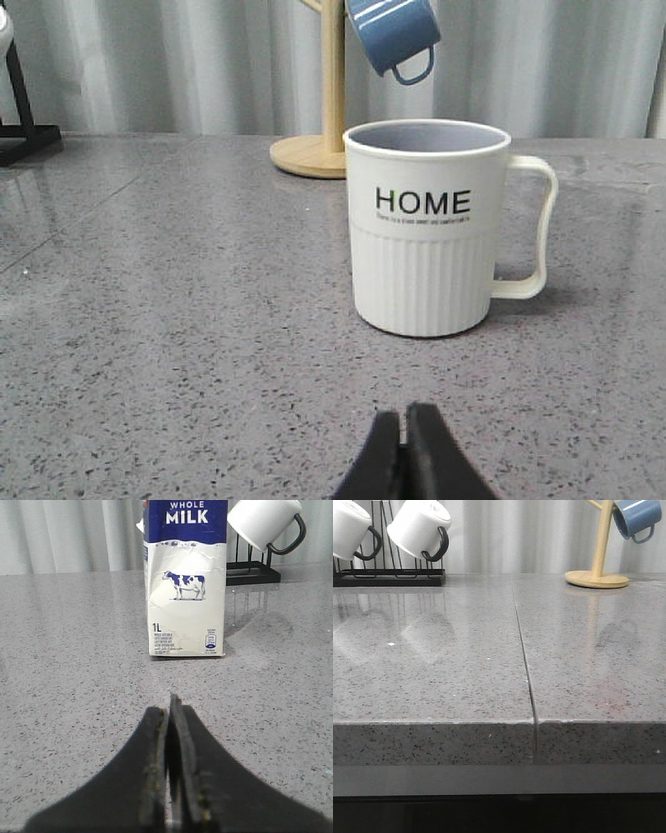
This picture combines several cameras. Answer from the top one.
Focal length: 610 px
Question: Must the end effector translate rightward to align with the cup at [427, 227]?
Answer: yep

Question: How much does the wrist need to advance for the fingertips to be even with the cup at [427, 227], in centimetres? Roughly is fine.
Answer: 18 cm

